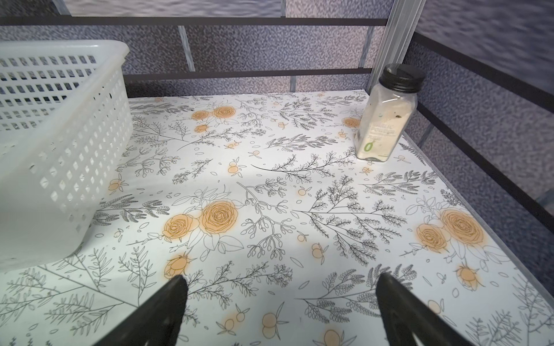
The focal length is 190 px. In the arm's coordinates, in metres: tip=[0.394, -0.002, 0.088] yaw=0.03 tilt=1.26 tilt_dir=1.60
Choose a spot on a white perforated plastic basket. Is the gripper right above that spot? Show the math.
White perforated plastic basket: pixel (66, 126)
Spot straight below the gripper: (279, 321)
Gap right in the picture ≈ -0.151 m
Gap up in the picture ≈ 0.085 m
Picture right, in the arm's axes = (cos(yaw), sin(yaw)) = (cos(0.03), sin(0.03)) = (1.000, 0.030)
Picture up, in the arm's axes = (-sin(yaw), cos(yaw)) = (-0.030, 1.000)
Move = gap right * picture right + gap up * picture up = -0.151 * (1.000, 0.030) + 0.085 * (-0.030, 1.000) = (-0.154, 0.080) m
New position = tip + move = (0.394, -0.002) + (-0.154, 0.080) = (0.240, 0.078) m
Distance to move = sqrt((-0.154)^2 + 0.080^2) = 0.174 m
Lined up (within 0.02 m)? 0.174 >= 0.02, so no
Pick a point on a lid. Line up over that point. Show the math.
Lid: pixel (402, 77)
Spot straight below the gripper: (279, 321)
Gap right in the picture ≈ 0.130 m
Gap up in the picture ≈ 0.184 m
Picture right, in the arm's axes = (cos(yaw), sin(yaw)) = (cos(0.03), sin(0.03)) = (1.000, 0.030)
Picture up, in the arm's axes = (-sin(yaw), cos(yaw)) = (-0.030, 1.000)
Move = gap right * picture right + gap up * picture up = 0.130 * (1.000, 0.030) + 0.184 * (-0.030, 1.000) = (0.124, 0.188) m
New position = tip + move = (0.394, -0.002) + (0.124, 0.188) = (0.518, 0.186) m
Distance to move = sqrt(0.124^2 + 0.188^2) = 0.225 m
Lined up before moving (within 0.02 m)? 0.225 >= 0.02, so no
